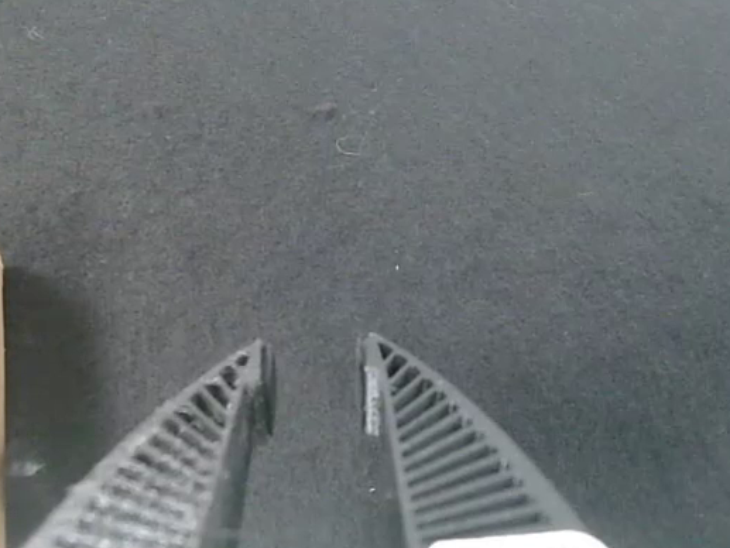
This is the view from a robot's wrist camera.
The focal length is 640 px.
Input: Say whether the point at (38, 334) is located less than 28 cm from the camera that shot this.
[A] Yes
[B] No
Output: [A] Yes
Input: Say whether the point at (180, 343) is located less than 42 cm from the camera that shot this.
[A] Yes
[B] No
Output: [A] Yes
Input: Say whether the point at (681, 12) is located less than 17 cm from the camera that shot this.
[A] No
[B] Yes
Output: [A] No
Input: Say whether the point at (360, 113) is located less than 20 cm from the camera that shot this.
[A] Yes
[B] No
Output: [B] No
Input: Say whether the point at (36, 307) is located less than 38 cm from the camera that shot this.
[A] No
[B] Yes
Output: [B] Yes
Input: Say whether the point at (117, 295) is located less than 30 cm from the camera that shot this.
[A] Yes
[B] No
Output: [A] Yes
